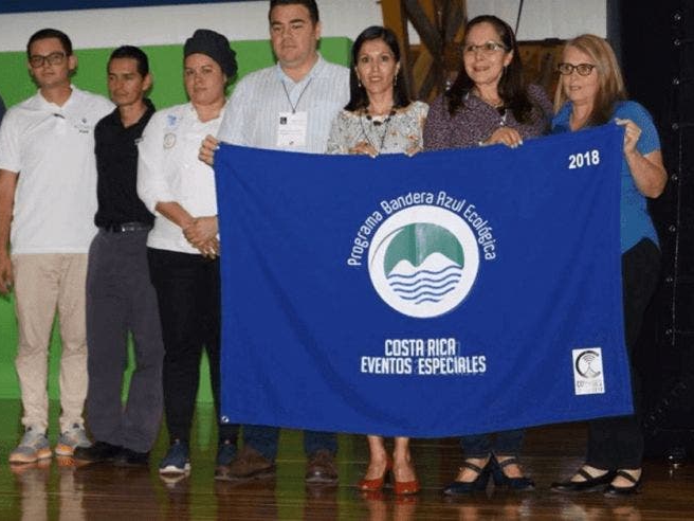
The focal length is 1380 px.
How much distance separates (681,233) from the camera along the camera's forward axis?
196 inches

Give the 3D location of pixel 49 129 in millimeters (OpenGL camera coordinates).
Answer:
(-1131, 496, -5202)

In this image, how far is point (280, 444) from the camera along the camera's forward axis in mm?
5709

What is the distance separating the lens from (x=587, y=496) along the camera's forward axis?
4259mm

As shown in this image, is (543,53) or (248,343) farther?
(543,53)

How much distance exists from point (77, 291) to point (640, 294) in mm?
2173

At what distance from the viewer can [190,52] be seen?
15.7 feet

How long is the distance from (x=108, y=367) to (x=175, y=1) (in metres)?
7.36

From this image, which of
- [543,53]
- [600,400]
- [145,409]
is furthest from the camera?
[543,53]

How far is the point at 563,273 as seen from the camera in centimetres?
414

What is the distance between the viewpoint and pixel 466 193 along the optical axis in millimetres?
4177

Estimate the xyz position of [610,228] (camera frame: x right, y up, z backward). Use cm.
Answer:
(78, 10, -412)

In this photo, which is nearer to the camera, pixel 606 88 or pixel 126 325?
pixel 606 88

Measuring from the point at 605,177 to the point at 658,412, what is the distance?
1.24 meters

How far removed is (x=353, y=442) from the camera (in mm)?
5812

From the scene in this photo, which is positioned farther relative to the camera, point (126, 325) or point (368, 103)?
point (126, 325)

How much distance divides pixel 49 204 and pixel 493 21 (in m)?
1.91

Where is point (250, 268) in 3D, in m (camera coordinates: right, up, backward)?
(-0.31, -0.03, -4.35)

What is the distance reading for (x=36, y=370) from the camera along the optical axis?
5.25 metres

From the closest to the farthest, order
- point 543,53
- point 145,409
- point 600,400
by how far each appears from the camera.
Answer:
point 600,400 < point 145,409 < point 543,53

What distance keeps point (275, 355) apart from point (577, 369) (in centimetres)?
93

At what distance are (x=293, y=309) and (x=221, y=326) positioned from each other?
0.88ft

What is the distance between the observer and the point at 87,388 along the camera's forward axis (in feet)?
17.5
